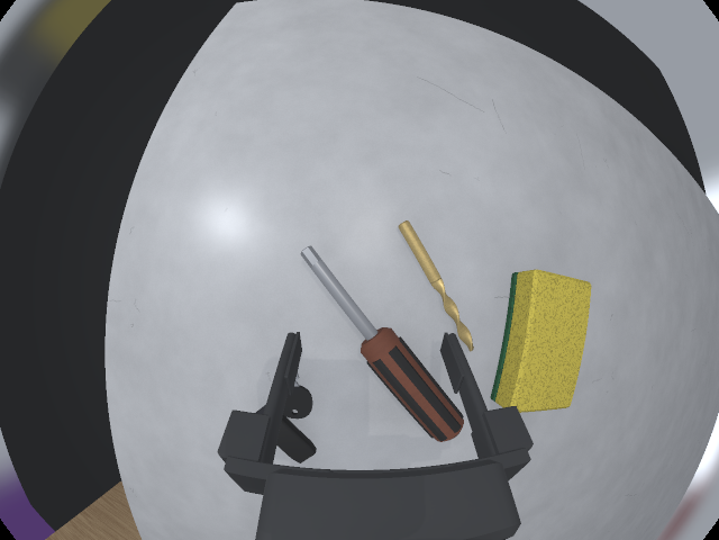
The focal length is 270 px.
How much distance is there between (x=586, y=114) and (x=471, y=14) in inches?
84.02

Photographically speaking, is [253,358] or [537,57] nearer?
[253,358]

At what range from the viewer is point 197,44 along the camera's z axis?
45.58 inches

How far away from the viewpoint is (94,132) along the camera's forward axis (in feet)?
3.550

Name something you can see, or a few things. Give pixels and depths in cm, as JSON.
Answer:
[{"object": "screwdriver", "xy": [394, 363], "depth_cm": 13.2}, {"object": "key", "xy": [298, 402], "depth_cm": 14.6}, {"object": "sponge", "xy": [542, 341], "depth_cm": 13.0}, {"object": "plug", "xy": [293, 440], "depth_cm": 13.8}]

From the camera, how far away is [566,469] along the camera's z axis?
0.148 m

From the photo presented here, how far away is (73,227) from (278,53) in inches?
76.71

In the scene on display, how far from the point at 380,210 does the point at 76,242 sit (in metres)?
1.956

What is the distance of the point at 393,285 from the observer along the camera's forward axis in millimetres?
157

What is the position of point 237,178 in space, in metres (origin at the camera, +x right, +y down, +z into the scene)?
(-0.080, -0.060, 0.159)

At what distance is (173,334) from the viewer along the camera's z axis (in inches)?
5.86

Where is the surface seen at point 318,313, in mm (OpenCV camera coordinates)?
(-24, 25, 154)

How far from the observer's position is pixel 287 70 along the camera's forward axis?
0.169 meters

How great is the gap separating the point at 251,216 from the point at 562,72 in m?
0.347

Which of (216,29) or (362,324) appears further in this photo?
(216,29)

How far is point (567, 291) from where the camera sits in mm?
133

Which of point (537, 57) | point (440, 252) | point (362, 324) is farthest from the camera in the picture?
point (537, 57)

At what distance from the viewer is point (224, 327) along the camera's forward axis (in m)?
0.151
